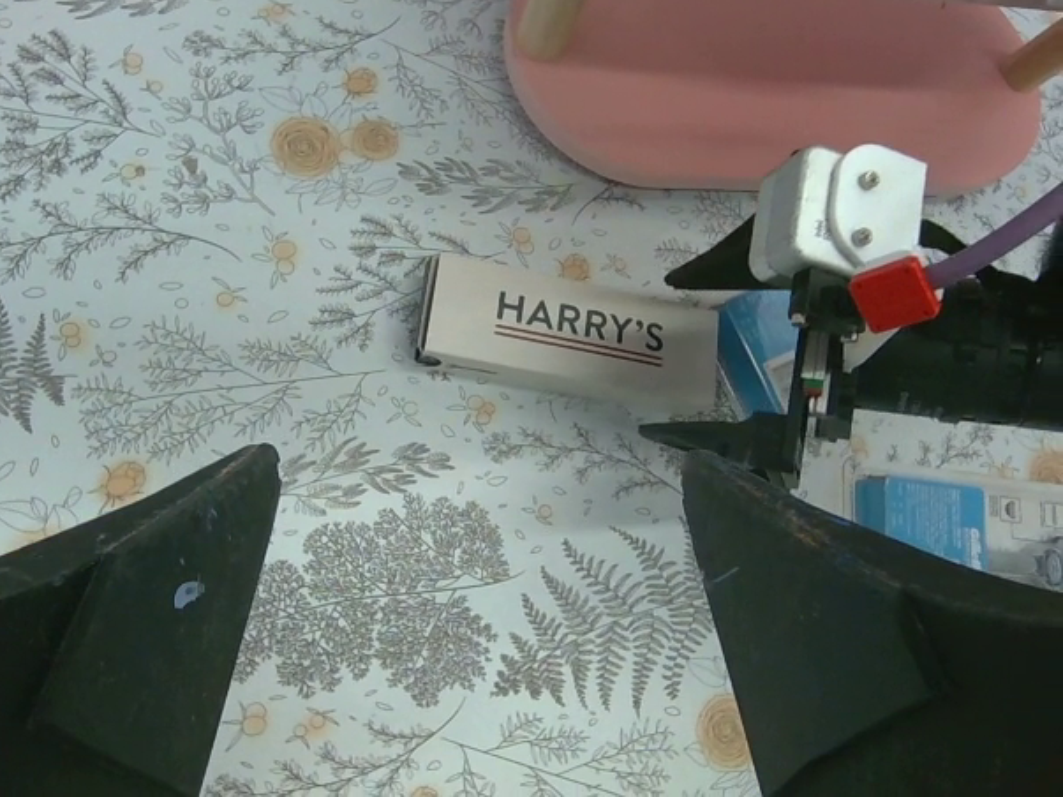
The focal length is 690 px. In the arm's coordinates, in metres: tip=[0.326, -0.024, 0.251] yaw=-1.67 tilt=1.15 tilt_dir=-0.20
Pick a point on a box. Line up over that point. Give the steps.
Box: at (508, 325)
Where the gripper would land: (385, 522)
Error right in the image ≈ 0.057 m
Error up in the image ≈ 0.101 m
Image right, in the arm's axes = (cos(yaw), sin(yaw)) = (cos(-1.67), sin(-1.67)) = (-0.099, -0.995)
Image up, in the arm's axes = (-sin(yaw), cos(yaw)) = (0.995, -0.099)
Move = error right × image right + error up × image up = 0.057 × (-0.099, -0.995) + 0.101 × (0.995, -0.099) = (0.095, -0.067) m
Target = tip + move = (0.326, -0.024) + (0.095, -0.067) = (0.421, -0.091) m
Length of the move = √(0.095² + (-0.067)²) = 0.116 m
Lined up to begin with (within 0.02 m)? 0.116 ≥ 0.02, so no
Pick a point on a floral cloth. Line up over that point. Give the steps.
Floral cloth: at (207, 157)
Where the gripper would land: (385, 522)
Error right in the image ≈ -0.110 m
Error up in the image ≈ 0.199 m
Image right, in the arm's axes = (cos(yaw), sin(yaw)) = (cos(-1.67), sin(-1.67)) = (-0.099, -0.995)
Image up, in the arm's axes = (-sin(yaw), cos(yaw)) = (0.995, -0.099)
Move = error right × image right + error up × image up = -0.110 × (-0.099, -0.995) + 0.199 × (0.995, -0.099) = (0.209, 0.090) m
Target = tip + move = (0.326, -0.024) + (0.209, 0.090) = (0.535, 0.066) m
Length of the move = √(0.209² + 0.090²) = 0.228 m
Lined up to begin with (within 0.02 m)? 0.228 ≥ 0.02, so no
